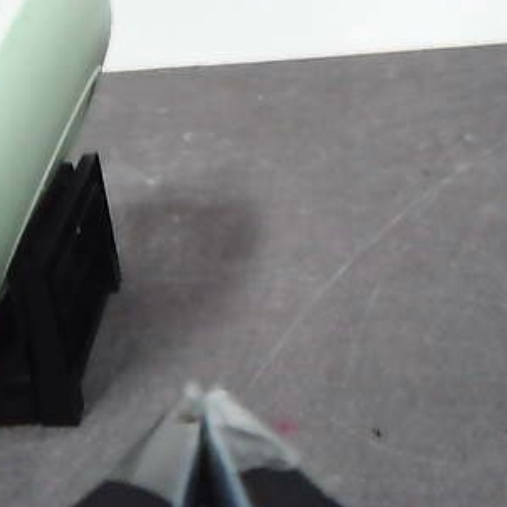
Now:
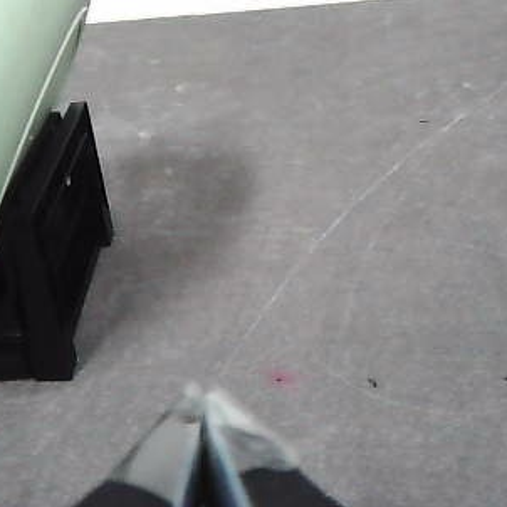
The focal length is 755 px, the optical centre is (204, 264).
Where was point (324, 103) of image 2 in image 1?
[329, 153]
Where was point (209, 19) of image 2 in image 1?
[216, 69]
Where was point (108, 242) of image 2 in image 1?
[116, 288]
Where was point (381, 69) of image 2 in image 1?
[385, 121]
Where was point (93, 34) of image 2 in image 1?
[104, 84]
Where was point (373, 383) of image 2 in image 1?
[377, 433]
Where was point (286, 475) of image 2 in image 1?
on the gripper
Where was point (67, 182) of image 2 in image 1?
[78, 231]
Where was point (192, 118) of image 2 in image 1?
[199, 166]
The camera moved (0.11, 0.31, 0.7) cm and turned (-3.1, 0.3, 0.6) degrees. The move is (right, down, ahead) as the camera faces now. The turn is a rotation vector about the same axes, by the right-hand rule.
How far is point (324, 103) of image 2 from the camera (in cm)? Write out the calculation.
Match in image 1: (329, 153)
Lens distortion: small
Without the rotation = (329, 153) rotated by (3.1, -0.3, -0.6) degrees = (325, 110)
Shift in y = 110 - 103 = 7 px, too small to triangulate
Estimated depth: about 53.8 cm
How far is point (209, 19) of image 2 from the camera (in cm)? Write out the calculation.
Match in image 1: (216, 69)
Lens distortion: small
Without the rotation = (216, 69) rotated by (3.1, -0.3, -0.6) degrees = (210, 25)
Shift in y = 25 - 19 = 6 px, too small to triangulate
Estimated depth: about 73.5 cm
